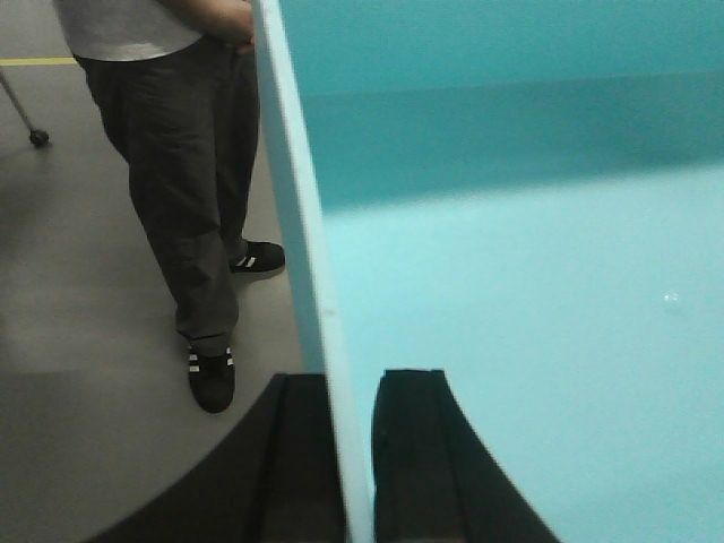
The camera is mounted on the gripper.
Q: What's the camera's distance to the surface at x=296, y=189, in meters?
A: Maybe 0.128 meters.
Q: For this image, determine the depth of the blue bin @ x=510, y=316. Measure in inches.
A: Roughly 9.2 inches from the viewpoint.
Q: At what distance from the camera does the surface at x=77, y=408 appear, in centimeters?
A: Roughly 129.8 centimeters from the viewpoint.
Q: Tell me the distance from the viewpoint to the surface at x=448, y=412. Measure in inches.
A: About 3.7 inches from the camera.
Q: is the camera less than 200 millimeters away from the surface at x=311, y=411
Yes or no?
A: yes
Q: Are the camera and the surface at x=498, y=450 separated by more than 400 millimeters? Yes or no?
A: no
